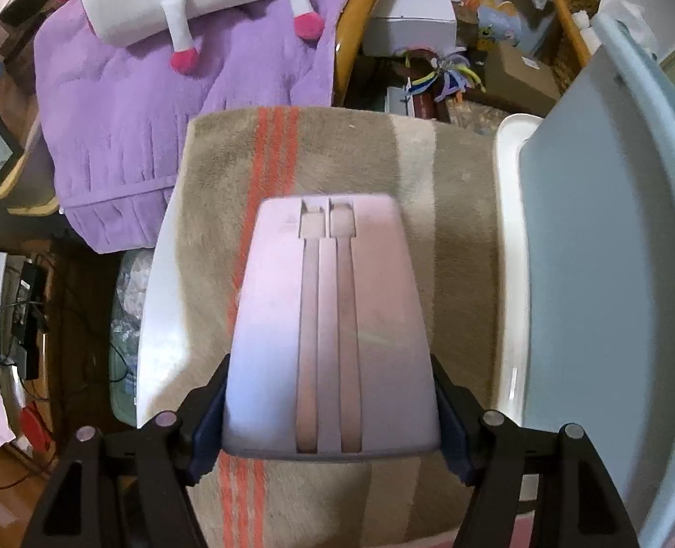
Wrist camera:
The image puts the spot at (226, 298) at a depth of 17.1 centimeters.
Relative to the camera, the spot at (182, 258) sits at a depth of 17.2 centimeters.
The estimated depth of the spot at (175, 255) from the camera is 17.2 centimeters.
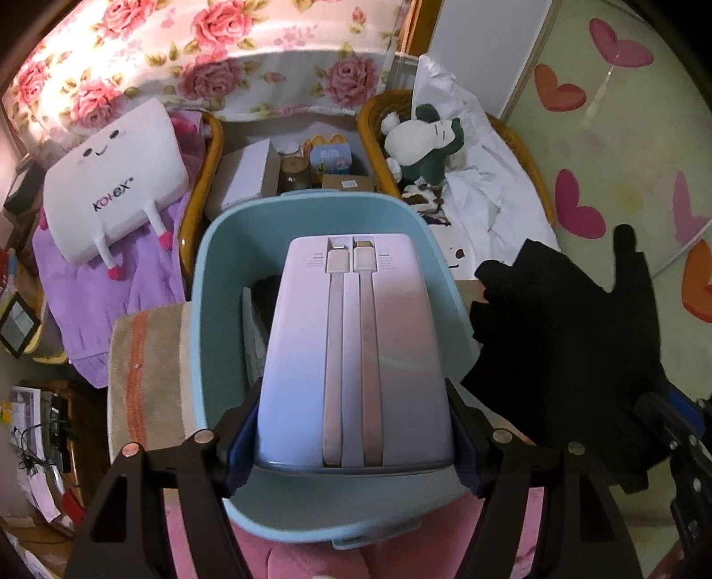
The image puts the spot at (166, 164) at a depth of 40.9 centimeters.
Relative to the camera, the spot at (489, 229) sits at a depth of 59.3 centimeters.
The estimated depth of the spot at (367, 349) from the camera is 10.6 centimeters.
